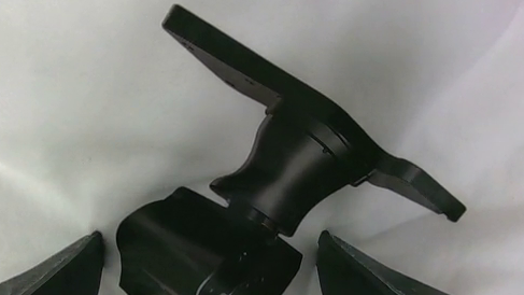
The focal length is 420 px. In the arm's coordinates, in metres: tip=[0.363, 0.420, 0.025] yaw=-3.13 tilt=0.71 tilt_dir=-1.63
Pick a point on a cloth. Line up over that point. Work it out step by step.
Cloth: at (47, 112)
Where the gripper would land: (208, 244)
Gap right in the image ~ -0.054 m
Gap up in the image ~ 0.046 m
Image right, in the arm's axes = (cos(yaw), sin(yaw)) = (cos(-3.13), sin(-3.13)) = (-1.000, -0.012)
Image up, in the arm's axes = (-sin(yaw), cos(yaw)) = (0.012, -1.000)
Move = gap right * image right + gap up * image up = -0.054 * (-1.000, -0.012) + 0.046 * (0.012, -1.000) = (0.055, -0.045) m
New position = tip + move = (0.363, 0.420) + (0.055, -0.045) = (0.418, 0.375) m
Distance to move = sqrt(0.055**2 + (-0.045)**2) = 0.071 m
Lined up before moving (within 0.02 m)? 0.071 >= 0.02, so no
